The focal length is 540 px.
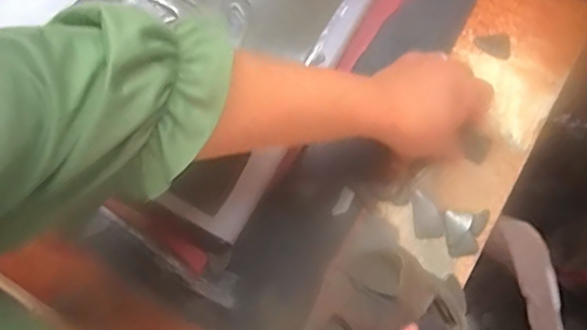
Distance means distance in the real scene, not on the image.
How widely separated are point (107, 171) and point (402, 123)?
0.642 ft

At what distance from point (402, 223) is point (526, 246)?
55.3cm

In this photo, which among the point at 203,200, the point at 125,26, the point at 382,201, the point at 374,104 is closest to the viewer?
the point at 125,26

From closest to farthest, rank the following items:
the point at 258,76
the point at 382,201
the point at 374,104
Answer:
the point at 258,76, the point at 374,104, the point at 382,201

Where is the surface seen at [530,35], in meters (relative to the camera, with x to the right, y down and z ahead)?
(0.216, -0.118, 0.485)

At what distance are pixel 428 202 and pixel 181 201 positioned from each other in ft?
0.663

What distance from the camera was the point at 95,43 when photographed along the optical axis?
26.4 centimetres

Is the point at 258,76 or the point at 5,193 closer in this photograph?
the point at 5,193

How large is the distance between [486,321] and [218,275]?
73.8 cm

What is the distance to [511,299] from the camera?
98.9cm

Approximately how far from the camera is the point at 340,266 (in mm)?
387

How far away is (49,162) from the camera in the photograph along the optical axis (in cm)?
25.5

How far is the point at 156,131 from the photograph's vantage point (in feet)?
0.926

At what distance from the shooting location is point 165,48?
278 millimetres

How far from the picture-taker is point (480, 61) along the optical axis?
48.0 cm

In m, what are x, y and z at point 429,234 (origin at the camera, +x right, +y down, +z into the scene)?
(0.112, 0.057, 0.440)

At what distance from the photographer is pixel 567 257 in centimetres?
144.8

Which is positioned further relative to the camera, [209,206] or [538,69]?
[538,69]

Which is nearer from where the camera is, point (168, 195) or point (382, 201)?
point (168, 195)

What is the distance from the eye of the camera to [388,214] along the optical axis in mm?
446

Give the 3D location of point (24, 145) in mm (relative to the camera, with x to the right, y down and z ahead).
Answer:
(-118, -9, 239)

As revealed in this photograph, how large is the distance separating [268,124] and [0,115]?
0.488ft
